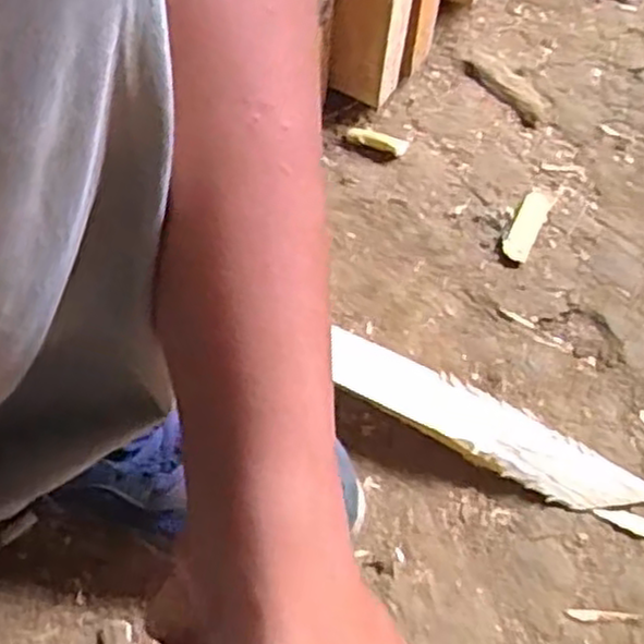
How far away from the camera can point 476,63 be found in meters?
0.641

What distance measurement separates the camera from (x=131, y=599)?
486 mm

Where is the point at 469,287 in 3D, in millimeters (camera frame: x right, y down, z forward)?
(107, -25, 571)

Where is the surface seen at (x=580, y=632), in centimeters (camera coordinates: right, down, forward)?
(15.7, 18.8, 47.8)

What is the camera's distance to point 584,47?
2.132 feet

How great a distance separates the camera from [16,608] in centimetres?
48.1

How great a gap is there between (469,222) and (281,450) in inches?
16.28

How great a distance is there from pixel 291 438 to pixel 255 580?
0.039 m

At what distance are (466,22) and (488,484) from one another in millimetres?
386

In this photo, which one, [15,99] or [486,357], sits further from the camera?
[486,357]

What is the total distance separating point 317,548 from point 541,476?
32.8 cm

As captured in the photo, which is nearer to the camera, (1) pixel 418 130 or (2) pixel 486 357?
(2) pixel 486 357

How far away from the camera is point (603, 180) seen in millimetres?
608

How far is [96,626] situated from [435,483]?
0.741 ft

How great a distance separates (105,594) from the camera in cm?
48.7

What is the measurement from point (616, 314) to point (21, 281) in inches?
18.82

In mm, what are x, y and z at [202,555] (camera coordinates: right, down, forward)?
(-35, 67, 230)

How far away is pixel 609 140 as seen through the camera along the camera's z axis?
618mm

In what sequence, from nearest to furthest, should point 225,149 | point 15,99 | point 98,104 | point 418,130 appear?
point 15,99 < point 98,104 < point 225,149 < point 418,130

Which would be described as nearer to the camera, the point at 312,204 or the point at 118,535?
the point at 312,204

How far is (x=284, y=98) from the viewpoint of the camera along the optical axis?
8.00 inches

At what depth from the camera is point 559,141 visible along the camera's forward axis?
24.29 inches

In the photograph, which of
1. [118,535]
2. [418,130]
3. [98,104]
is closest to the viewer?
[98,104]
